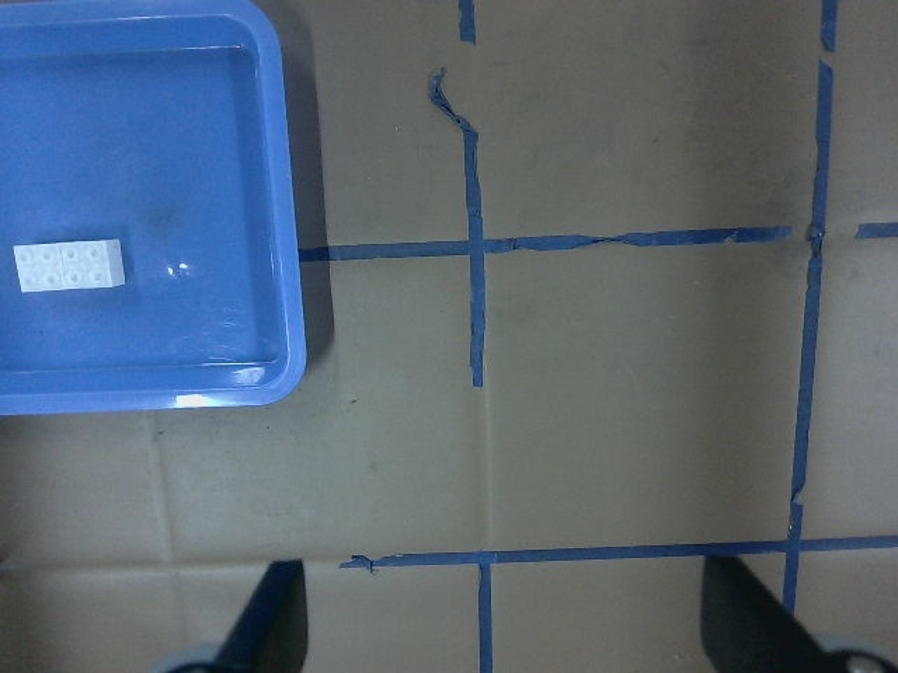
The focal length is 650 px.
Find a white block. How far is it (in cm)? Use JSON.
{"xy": [79, 265], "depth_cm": 44.6}
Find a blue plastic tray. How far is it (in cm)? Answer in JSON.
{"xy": [145, 115], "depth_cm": 44.3}
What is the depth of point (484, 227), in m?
0.457
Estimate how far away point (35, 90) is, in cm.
44.0
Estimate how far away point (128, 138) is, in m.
0.446
